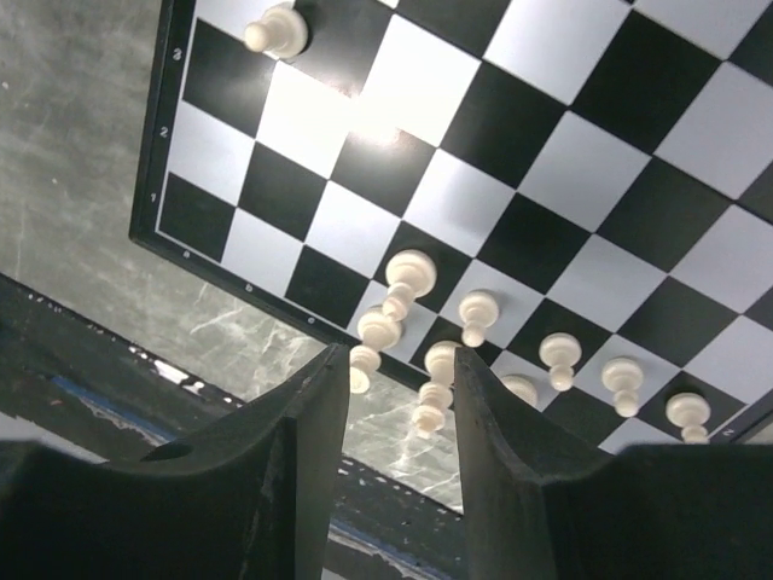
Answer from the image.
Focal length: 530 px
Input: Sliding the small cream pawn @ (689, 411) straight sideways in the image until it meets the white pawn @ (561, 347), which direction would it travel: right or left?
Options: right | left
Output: left
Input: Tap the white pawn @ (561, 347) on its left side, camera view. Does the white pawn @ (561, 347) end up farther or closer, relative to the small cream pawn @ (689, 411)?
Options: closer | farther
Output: closer
